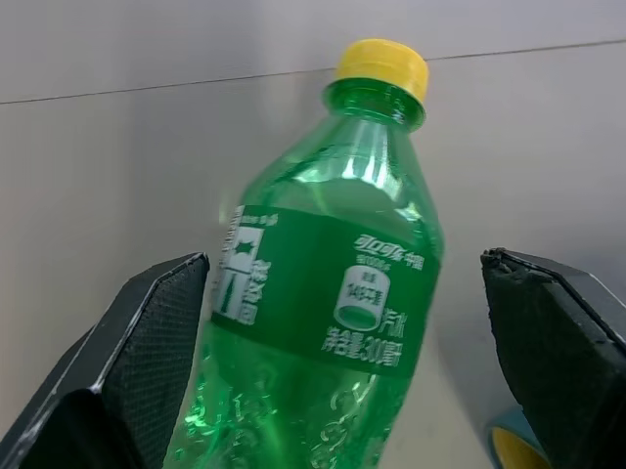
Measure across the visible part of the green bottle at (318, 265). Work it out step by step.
Physical span: about 5.4 cm
Endpoints: (225, 240), (432, 297)
Apparent span = sqrt((432 - 225)^2 + (297 - 240)^2) = 215 px
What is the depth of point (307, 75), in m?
0.155
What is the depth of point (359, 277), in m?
0.087
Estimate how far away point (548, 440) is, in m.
0.071
